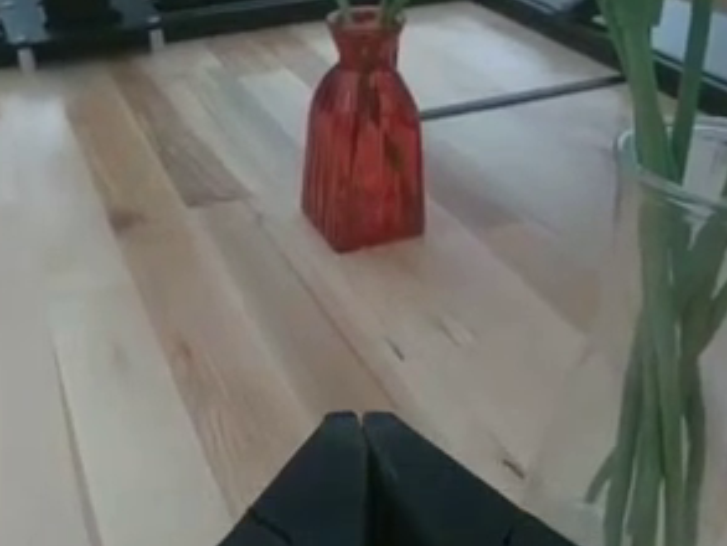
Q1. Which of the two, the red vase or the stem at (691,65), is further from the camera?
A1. the red vase

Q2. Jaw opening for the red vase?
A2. 5.5 centimeters

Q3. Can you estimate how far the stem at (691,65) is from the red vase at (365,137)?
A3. 21.9 centimeters

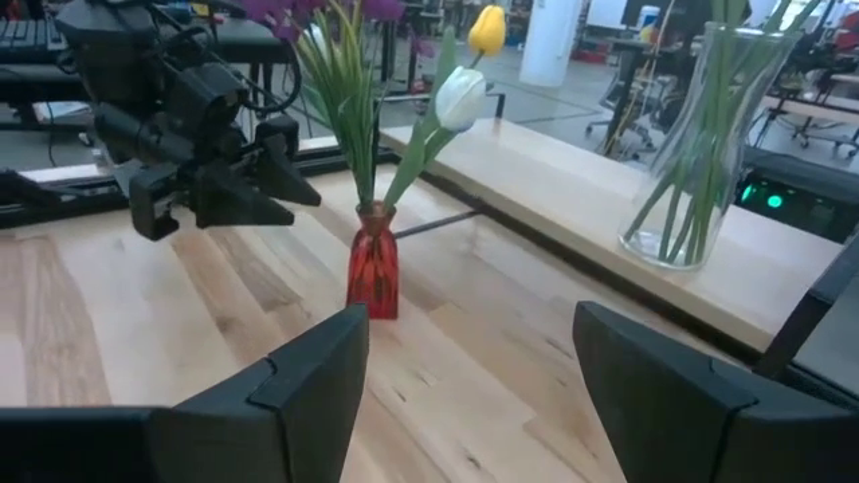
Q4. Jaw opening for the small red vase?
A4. 4.4 centimeters

